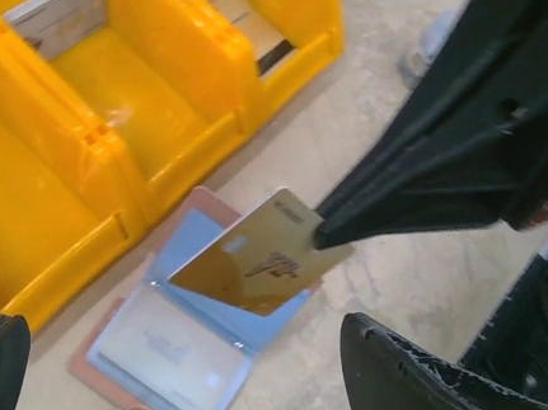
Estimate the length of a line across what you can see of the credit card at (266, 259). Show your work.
Actual span ≈ 5.4 cm
Edges: (217, 300), (319, 216)
Span in pixels = √((319 - 217)² + (300 - 216)²) = 132 px
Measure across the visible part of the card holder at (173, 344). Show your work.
Actual span ≈ 9.7 cm
Edges: (135, 288), (249, 371)
Span in pixels = √((249 - 135)² + (371 - 288)²) = 141 px
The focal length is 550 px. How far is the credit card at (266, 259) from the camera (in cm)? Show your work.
Distance from the camera = focal length · actual span / span in pixels = 550 · 5.4 / 132 = 22.5 cm
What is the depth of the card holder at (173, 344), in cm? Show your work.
Distance from the camera = focal length · actual span / span in pixels = 550 · 9.7 / 141 = 37.8 cm
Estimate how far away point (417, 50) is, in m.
0.52
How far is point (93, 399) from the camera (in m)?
0.35
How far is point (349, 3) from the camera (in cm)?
52.9
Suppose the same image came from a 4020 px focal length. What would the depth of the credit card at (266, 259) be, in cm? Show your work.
Distance from the camera = focal length · actual span / span in pixels = 4020 · 5.4 / 132 = 164.5 cm
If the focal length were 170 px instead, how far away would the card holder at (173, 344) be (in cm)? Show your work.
Distance from the camera = focal length · actual span / span in pixels = 170 · 9.7 / 141 = 11.7 cm
